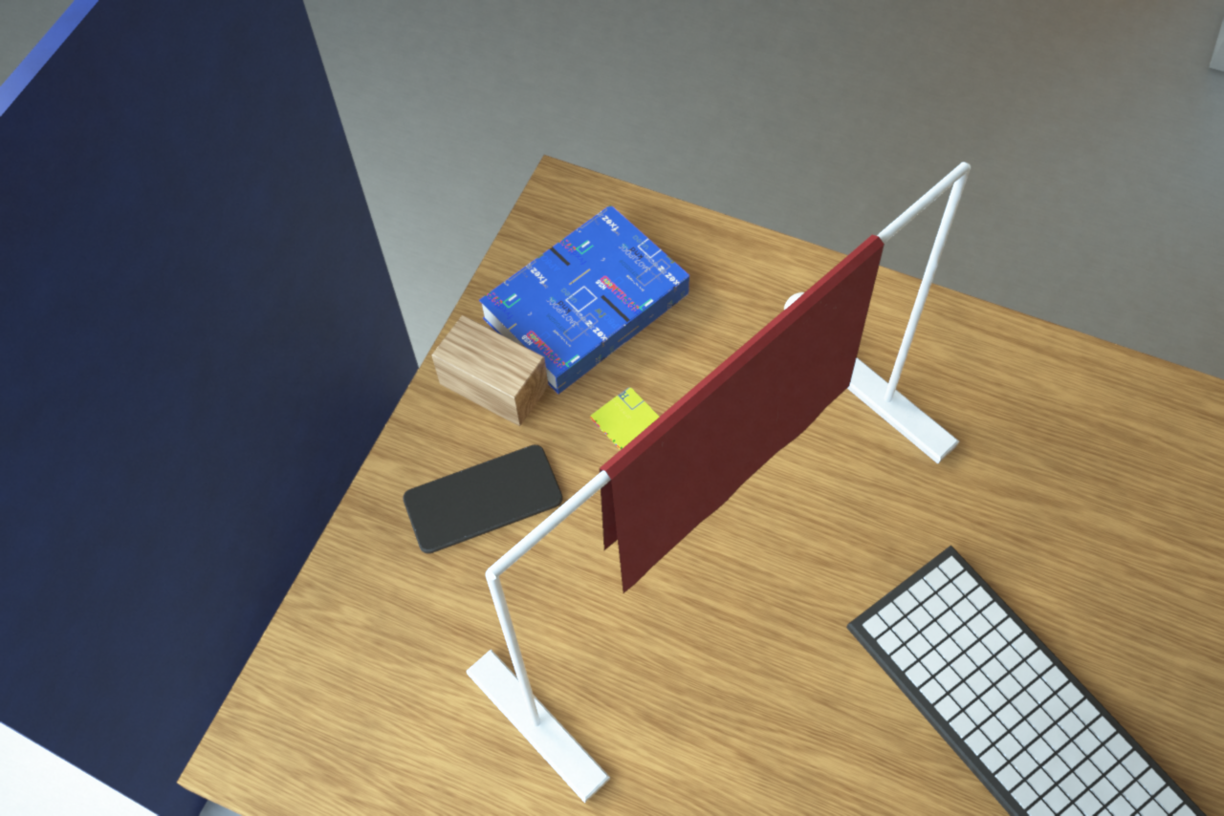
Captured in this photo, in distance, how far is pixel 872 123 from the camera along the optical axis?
2.564 m

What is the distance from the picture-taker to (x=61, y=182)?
46.36 inches

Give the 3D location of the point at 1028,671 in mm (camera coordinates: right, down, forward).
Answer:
(374, 237, 1162)

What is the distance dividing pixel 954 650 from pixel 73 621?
3.135 feet

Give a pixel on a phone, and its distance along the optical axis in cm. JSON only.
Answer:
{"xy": [482, 499], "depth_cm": 126.7}

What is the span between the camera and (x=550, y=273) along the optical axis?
135.9 cm

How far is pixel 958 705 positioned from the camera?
115.2cm

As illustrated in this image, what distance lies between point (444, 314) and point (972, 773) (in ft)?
4.835

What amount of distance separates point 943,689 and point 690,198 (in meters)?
1.490

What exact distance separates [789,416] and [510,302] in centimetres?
40.1

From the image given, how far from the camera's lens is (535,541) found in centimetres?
84.3

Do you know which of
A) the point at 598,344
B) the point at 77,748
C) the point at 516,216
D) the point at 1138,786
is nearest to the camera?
the point at 1138,786

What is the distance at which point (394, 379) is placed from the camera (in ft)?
6.828

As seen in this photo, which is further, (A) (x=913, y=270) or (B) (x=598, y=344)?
(A) (x=913, y=270)

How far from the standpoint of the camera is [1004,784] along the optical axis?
1115 mm

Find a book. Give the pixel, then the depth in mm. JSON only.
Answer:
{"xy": [586, 296], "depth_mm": 1344}

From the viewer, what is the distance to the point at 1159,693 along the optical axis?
116.6 centimetres

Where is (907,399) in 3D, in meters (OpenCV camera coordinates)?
(0.297, -0.008, 1.303)

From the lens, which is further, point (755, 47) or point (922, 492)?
point (755, 47)
